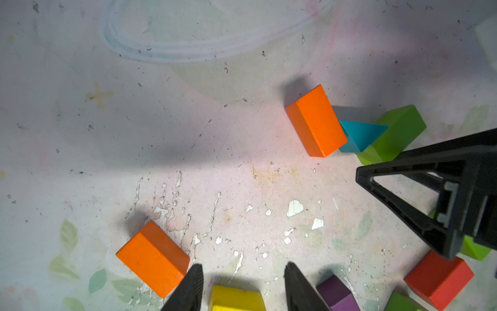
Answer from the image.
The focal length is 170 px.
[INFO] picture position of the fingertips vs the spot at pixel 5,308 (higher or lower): higher
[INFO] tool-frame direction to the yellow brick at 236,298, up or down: down
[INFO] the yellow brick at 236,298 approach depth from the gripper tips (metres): 0.043
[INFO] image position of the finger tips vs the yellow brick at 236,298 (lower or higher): higher
